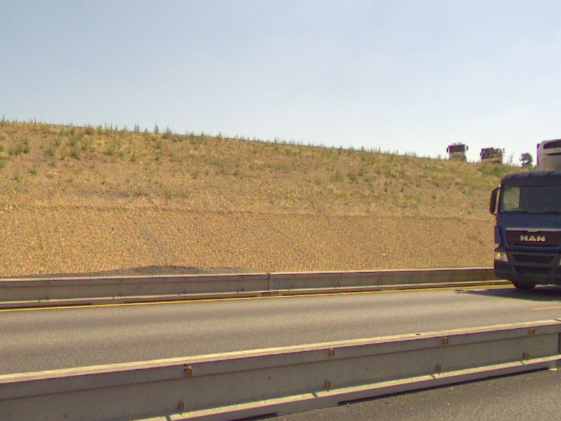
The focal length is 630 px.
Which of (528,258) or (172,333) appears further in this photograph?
(528,258)

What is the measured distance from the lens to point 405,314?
11488 millimetres

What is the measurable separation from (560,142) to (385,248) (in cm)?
3372

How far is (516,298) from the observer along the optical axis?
1487 centimetres

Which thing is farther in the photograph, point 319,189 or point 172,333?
point 319,189

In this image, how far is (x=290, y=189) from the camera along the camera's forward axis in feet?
182

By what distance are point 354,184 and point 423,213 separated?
9447 millimetres

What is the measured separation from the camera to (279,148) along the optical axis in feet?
233

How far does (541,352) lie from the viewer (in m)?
7.77

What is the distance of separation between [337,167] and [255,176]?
1306 centimetres

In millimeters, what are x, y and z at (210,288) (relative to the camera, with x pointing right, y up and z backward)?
(-1483, -1602, -13394)

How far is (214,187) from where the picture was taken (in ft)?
184

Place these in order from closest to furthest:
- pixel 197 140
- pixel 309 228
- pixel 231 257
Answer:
1. pixel 231 257
2. pixel 309 228
3. pixel 197 140

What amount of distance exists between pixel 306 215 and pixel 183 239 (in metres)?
14.0

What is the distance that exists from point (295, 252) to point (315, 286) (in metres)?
30.5

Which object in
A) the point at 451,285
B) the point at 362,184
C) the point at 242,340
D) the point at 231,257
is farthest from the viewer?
the point at 362,184

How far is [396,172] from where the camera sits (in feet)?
260

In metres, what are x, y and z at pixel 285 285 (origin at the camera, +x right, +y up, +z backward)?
(0.10, -1.65, -14.76)

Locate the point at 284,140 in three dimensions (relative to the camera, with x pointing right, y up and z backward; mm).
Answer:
(322, 7736, -74044)

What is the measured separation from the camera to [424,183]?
79.4 meters

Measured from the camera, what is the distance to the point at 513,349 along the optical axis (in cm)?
753

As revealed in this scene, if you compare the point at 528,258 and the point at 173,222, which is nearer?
the point at 528,258

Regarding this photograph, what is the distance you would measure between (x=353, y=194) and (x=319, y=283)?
52.1 meters
